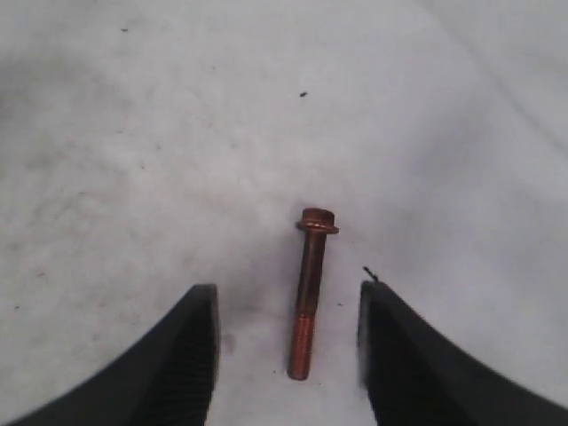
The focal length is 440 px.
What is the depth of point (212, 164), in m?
0.218
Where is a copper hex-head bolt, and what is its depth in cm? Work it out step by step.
Position in the image: (316, 222)
Opposite edges: (308, 374), (319, 209)
Size in the image = √((319 − 308)² + (374 − 209)²) = 165 px
Physical size ≈ 7.6 cm
Distance from the camera = focal length × physical size / size in the image = 440 × 7.6 / 165 = 20.3 cm
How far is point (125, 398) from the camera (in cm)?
6.8
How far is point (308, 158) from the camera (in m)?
0.233
